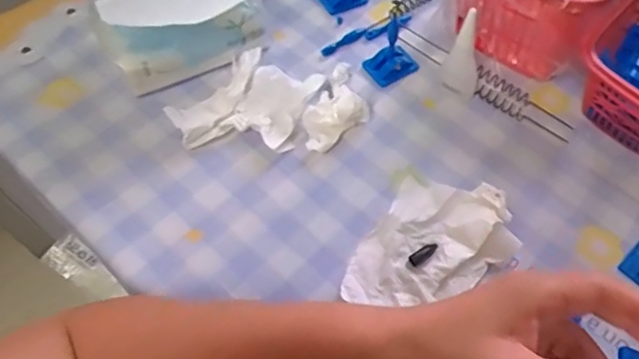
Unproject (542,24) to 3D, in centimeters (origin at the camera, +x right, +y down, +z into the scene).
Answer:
(18.6, -12.9, 45.0)

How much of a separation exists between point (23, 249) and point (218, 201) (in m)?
1.021

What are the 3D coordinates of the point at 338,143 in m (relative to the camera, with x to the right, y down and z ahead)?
(0.017, -0.031, 0.482)

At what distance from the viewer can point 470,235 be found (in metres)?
0.418

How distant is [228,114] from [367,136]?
12.0 centimetres

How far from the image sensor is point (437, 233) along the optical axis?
426 mm

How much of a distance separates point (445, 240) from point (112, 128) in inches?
11.85

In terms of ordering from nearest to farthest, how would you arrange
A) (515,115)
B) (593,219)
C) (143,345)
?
(143,345) → (593,219) → (515,115)

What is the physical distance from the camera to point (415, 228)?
0.429 m

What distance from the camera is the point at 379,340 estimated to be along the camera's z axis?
0.285 meters

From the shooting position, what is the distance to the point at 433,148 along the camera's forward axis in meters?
0.476

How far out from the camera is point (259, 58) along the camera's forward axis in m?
0.517

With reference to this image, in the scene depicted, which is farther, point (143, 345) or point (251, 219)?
point (251, 219)

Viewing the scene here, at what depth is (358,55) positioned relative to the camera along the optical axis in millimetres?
539

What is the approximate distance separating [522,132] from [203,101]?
284 millimetres

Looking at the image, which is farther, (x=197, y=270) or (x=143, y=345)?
(x=197, y=270)

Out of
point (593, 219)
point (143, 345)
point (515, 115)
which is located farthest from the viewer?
point (515, 115)

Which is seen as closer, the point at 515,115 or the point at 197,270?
the point at 197,270

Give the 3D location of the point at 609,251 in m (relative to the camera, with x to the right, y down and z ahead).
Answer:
(0.227, 0.056, 0.416)

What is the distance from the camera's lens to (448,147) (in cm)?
47.6

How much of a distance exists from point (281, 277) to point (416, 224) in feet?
0.361

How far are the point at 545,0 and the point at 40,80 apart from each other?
1.490 ft

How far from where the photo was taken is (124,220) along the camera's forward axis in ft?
1.497
